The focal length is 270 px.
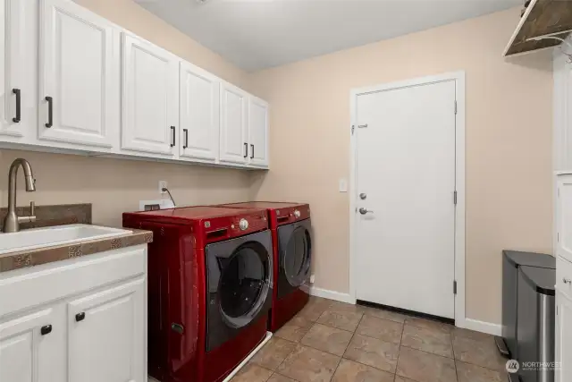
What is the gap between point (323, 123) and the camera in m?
2.79

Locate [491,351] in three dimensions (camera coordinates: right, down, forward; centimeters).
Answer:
(143, 112, 188)

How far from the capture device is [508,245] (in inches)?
80.4

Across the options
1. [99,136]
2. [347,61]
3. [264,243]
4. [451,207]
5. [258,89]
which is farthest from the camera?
[258,89]

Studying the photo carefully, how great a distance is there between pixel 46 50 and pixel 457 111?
106 inches

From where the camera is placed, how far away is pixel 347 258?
2684 mm

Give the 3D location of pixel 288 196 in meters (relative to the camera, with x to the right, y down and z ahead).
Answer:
(0.02, 0.06, 2.99)

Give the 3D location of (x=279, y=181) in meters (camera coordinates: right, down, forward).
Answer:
(-0.08, -0.11, 3.04)

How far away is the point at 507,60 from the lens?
80.3 inches

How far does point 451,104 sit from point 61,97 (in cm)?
264

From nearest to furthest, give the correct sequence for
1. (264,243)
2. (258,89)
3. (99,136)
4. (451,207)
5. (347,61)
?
1. (99,136)
2. (264,243)
3. (451,207)
4. (347,61)
5. (258,89)

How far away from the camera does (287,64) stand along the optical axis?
2.99m

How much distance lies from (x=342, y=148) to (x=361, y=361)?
1.79 meters

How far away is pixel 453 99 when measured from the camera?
7.27 ft

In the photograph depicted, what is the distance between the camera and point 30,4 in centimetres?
120

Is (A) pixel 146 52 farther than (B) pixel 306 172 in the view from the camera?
No

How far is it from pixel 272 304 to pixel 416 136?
186 cm

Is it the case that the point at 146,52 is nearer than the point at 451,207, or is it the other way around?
the point at 146,52

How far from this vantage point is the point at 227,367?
5.34 feet

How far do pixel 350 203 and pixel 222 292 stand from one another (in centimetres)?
152

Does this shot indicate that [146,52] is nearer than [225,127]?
Yes

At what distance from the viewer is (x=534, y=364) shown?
129cm

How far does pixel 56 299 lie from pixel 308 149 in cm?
231
